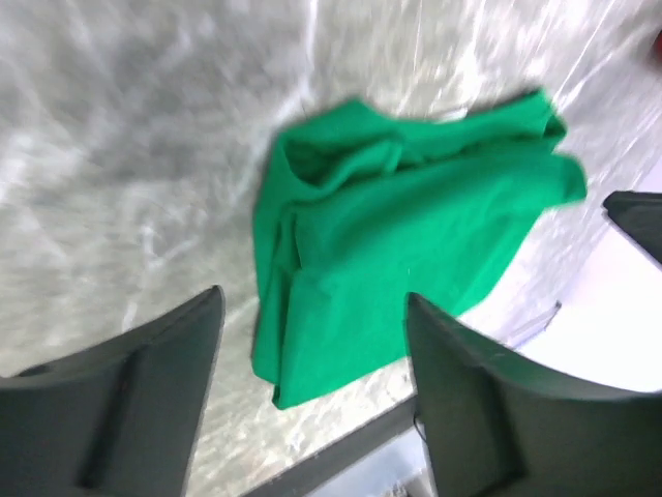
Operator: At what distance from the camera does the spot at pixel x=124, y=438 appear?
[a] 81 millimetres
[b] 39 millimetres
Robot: a
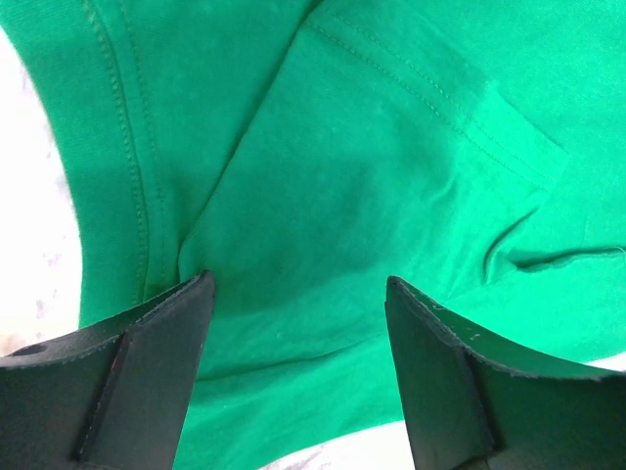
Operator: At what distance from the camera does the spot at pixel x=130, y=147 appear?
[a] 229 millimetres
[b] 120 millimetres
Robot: b
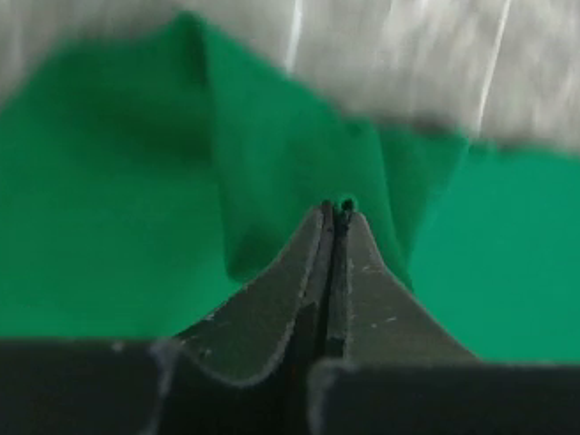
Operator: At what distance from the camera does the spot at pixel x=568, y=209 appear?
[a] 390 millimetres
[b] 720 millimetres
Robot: a
